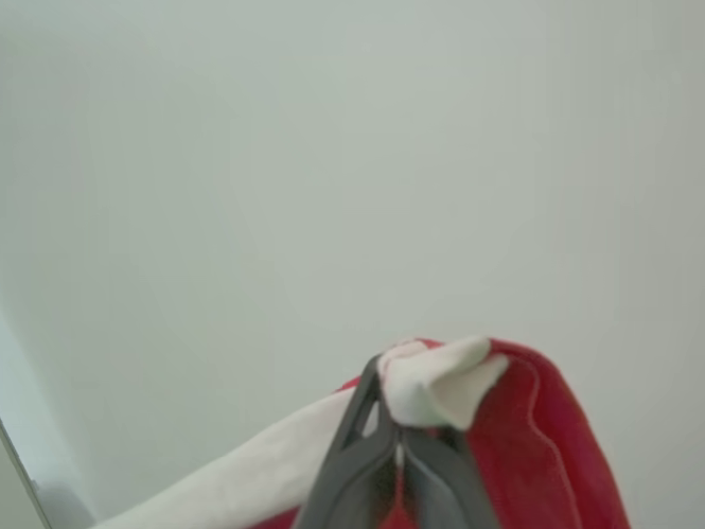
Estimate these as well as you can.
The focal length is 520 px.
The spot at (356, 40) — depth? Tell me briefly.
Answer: Around 622 millimeters.
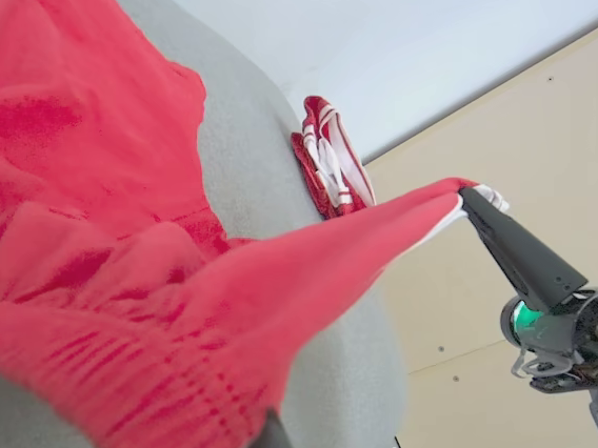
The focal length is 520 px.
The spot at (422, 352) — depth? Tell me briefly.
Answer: Around 1492 millimeters.
